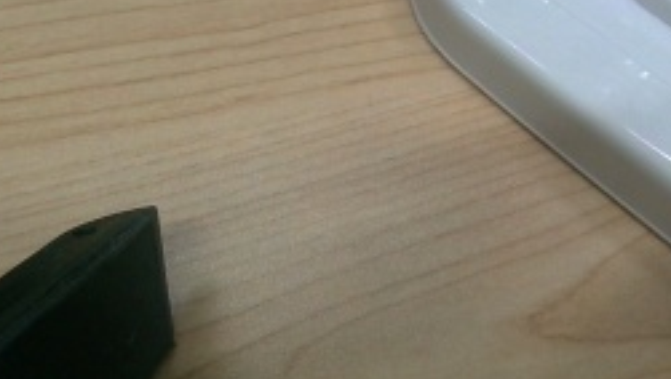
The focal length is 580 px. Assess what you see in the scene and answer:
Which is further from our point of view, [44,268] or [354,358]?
[354,358]

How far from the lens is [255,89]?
0.12 metres

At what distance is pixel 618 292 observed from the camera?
0.310ft

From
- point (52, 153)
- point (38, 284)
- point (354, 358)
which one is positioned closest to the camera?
point (38, 284)

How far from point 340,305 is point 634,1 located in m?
0.09

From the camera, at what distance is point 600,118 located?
99 mm

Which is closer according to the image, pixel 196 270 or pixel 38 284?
pixel 38 284

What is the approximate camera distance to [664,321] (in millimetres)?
92

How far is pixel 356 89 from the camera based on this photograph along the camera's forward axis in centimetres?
11.8

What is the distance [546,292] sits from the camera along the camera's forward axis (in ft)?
0.31

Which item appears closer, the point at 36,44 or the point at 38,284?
the point at 38,284

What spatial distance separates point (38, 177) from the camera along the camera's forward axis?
114 mm

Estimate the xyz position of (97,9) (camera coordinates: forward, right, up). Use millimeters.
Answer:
(133, -51, 39)

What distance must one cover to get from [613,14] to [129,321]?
0.350 feet

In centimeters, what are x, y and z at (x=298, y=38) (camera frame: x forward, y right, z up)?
(12.5, -0.8, 3.2)

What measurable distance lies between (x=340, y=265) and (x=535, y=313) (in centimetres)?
3.4

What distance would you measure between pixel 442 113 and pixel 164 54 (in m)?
0.06

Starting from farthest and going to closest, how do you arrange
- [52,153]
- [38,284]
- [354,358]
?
1. [52,153]
2. [354,358]
3. [38,284]

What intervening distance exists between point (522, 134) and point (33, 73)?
0.10 metres

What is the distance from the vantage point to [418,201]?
0.11 metres

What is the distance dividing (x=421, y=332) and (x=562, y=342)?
0.02 metres

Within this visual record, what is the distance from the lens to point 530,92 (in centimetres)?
10.6

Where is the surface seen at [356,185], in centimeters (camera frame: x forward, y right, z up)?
(10.8, 0.4, 0.1)
